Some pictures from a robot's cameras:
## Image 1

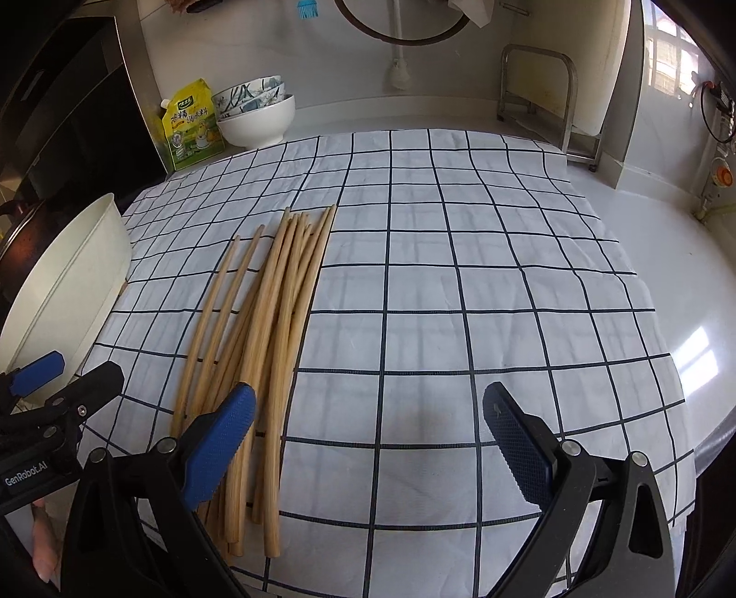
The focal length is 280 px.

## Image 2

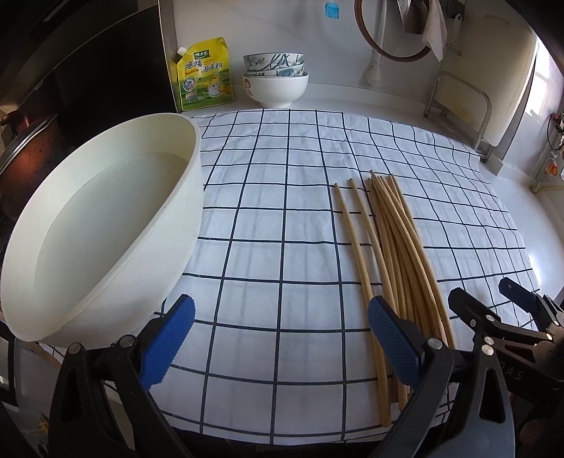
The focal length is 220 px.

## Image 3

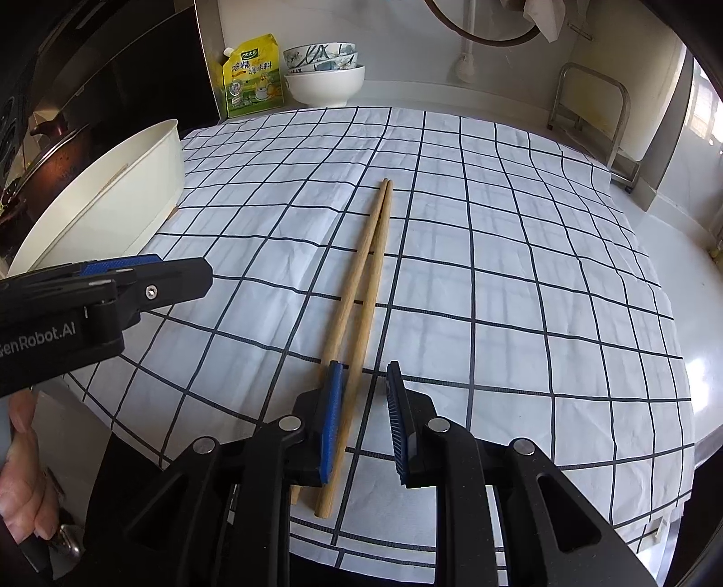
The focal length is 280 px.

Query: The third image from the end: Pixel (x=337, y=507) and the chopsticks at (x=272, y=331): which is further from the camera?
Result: chopsticks at (x=272, y=331)
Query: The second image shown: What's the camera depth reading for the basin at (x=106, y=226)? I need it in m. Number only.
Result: 0.172
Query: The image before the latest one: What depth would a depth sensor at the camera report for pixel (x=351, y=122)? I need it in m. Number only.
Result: 0.325
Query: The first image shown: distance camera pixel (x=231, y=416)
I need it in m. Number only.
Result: 0.086
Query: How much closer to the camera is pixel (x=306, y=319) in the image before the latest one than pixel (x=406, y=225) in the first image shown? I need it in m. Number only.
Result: 0.065
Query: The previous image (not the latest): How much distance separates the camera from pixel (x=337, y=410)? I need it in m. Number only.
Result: 0.106
